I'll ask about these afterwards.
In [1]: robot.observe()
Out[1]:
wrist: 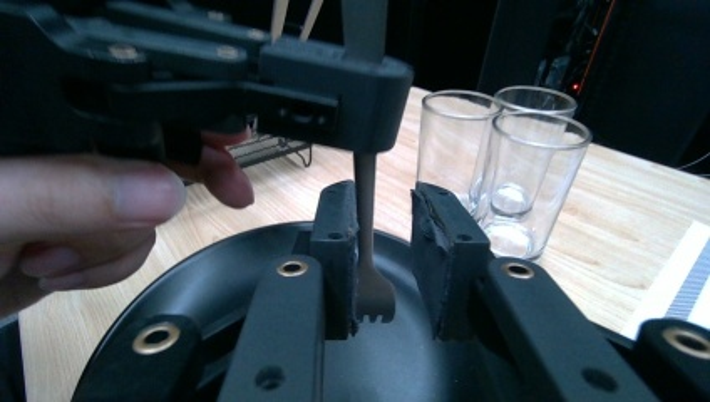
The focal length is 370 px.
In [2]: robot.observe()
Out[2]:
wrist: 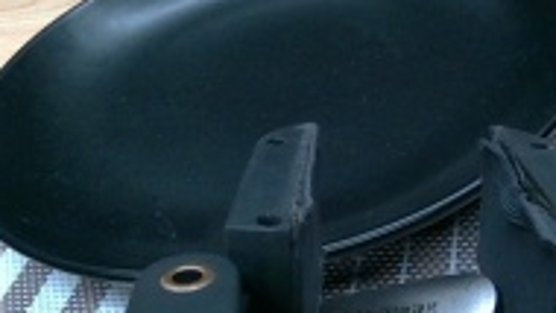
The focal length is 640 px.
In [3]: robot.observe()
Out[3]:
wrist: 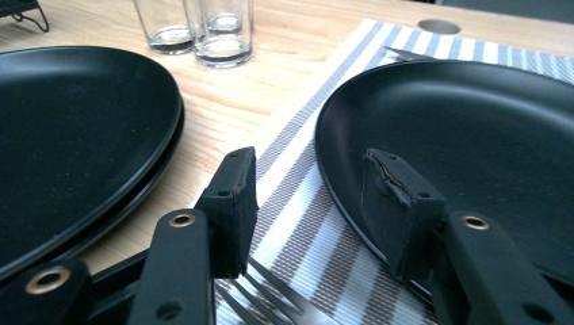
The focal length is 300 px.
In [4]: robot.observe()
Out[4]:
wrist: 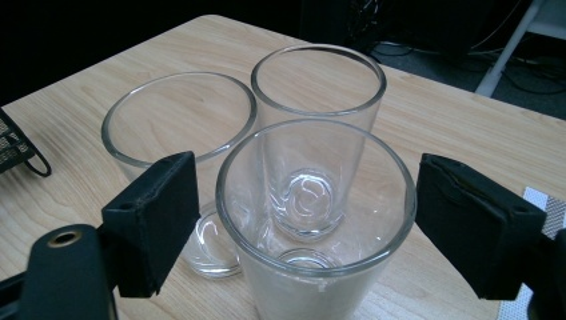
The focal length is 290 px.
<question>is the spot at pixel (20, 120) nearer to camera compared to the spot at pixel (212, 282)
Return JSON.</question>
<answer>{"result": false}</answer>
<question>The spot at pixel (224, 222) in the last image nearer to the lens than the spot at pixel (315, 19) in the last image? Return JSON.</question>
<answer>{"result": true}</answer>
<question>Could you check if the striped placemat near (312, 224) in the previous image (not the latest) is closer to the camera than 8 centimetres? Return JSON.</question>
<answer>{"result": false}</answer>
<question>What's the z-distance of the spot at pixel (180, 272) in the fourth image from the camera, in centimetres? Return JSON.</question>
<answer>{"result_cm": 18.5}</answer>
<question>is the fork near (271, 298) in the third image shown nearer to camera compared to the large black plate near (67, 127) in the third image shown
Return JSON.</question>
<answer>{"result": true}</answer>
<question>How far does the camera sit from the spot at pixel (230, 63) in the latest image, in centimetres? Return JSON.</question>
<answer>{"result_cm": 35.9}</answer>
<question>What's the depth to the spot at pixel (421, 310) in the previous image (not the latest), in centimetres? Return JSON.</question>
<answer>{"result_cm": 12.7}</answer>
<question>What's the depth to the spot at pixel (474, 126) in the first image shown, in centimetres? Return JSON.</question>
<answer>{"result_cm": 26.9}</answer>
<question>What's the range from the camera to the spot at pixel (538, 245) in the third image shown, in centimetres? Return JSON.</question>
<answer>{"result_cm": 14.3}</answer>
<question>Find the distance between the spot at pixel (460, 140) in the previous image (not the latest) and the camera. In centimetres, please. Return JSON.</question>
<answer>{"result_cm": 19.7}</answer>
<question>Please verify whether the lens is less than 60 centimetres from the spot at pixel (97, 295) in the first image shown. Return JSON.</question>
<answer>{"result": true}</answer>
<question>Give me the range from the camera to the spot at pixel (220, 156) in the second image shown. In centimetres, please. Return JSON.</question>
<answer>{"result_cm": 21.3}</answer>
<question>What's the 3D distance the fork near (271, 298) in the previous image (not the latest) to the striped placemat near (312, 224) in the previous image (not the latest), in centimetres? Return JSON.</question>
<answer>{"result_cm": 4.4}</answer>
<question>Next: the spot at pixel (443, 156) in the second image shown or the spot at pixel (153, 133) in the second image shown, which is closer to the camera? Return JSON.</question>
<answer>{"result": "spot at pixel (443, 156) in the second image shown"}</answer>
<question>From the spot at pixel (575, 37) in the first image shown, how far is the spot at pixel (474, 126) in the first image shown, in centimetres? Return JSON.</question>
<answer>{"result_cm": 181.7}</answer>
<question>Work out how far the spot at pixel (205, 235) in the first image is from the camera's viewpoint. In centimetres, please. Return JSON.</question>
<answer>{"result_cm": 32.4}</answer>
